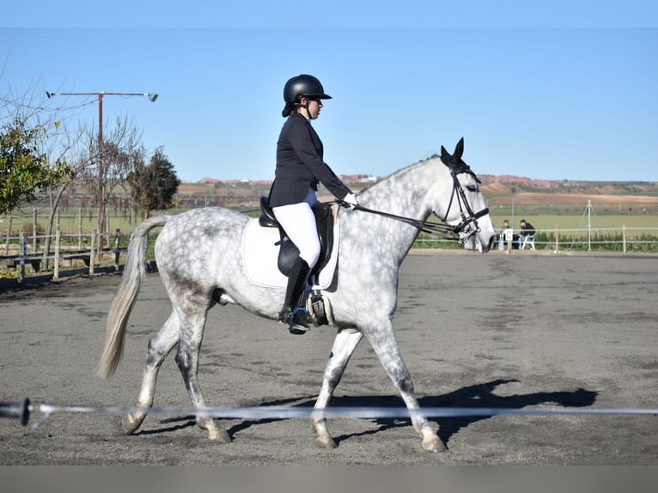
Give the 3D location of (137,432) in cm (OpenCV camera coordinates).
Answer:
(-159, 154, 654)

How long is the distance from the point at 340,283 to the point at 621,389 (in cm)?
380

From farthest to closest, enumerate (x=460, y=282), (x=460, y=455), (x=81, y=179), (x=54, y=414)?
1. (x=81, y=179)
2. (x=460, y=282)
3. (x=54, y=414)
4. (x=460, y=455)

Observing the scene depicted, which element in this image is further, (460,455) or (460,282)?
(460,282)

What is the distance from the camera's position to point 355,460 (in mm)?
5738

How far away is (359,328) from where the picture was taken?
619cm

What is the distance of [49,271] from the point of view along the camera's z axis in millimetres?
24078

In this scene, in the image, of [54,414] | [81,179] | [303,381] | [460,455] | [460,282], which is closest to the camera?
[460,455]

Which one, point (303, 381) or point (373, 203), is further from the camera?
point (303, 381)

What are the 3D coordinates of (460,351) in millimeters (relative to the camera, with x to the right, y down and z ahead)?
(1800, 1436, 10742)

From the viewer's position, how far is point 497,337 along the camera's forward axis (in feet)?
39.7

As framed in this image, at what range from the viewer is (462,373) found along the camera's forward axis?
9266 millimetres

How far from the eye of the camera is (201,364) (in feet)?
31.9

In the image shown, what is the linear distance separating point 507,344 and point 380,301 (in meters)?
5.80

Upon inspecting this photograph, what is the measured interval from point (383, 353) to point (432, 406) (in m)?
1.65

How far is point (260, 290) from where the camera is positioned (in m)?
6.43

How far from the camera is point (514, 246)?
40.6m

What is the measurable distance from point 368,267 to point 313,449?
1.47m

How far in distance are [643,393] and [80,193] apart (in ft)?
132

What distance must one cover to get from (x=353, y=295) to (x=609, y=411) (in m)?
2.31

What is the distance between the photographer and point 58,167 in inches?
824

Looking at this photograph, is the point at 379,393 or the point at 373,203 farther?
the point at 379,393

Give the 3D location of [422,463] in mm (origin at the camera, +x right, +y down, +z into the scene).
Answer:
(671, 1562, 5668)
